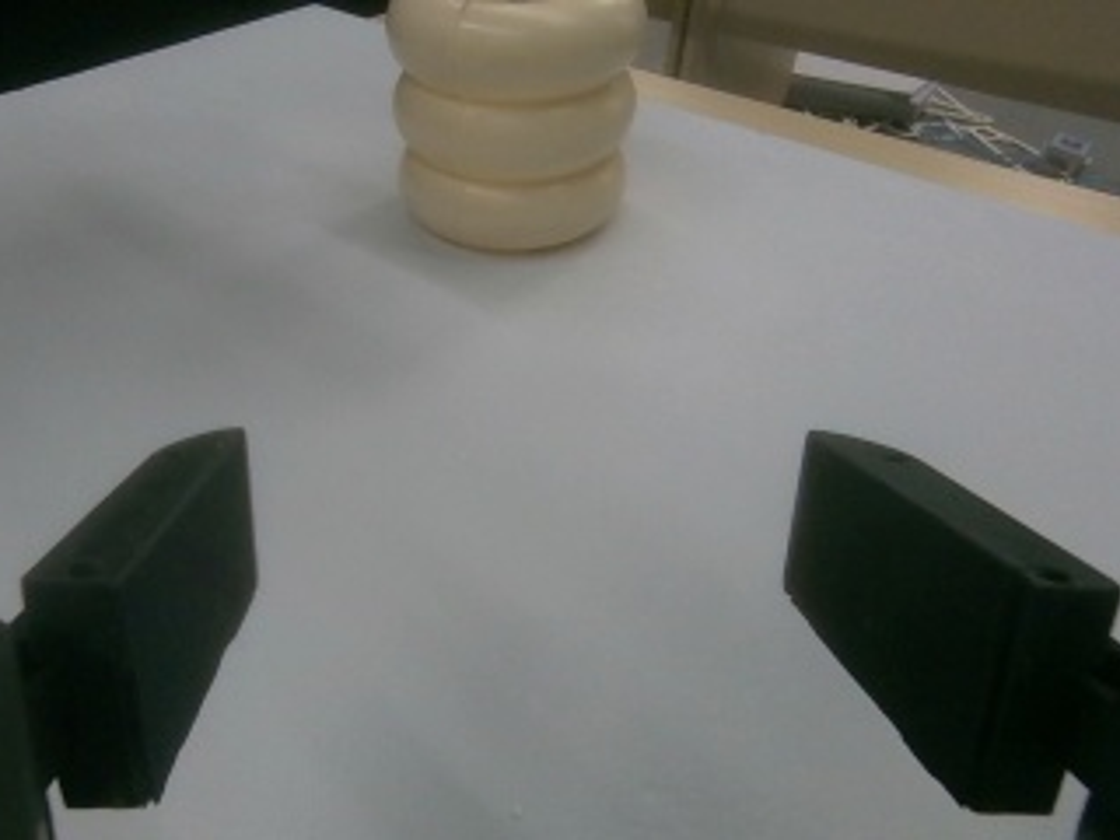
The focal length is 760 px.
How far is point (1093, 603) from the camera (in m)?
0.066
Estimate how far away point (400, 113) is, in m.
0.318
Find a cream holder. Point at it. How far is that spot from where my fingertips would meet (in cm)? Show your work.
Where the fingertips would meet: at (510, 464), depth ≈ 11.2 cm
Cream holder: at (516, 96), depth ≈ 28.2 cm
Ahead = object depth - fingertip depth = 28.2 - 11.2 = 17.0 cm
Right of the fingertips ≈ 1.6 cm
Down from the fingertips ≈ -12.7 cm
Distance = sqrt(ahead^2 + right^2 + down^2) = sqrt(17.0^2 + 1.6^2 + (-12.7)^2) = 21.3 cm
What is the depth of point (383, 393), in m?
0.267
